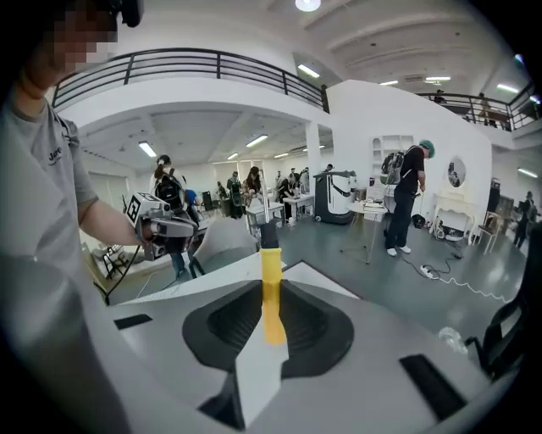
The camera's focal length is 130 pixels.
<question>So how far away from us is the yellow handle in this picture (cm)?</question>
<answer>10</answer>
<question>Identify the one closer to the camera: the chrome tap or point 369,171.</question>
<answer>Not in this picture.</answer>
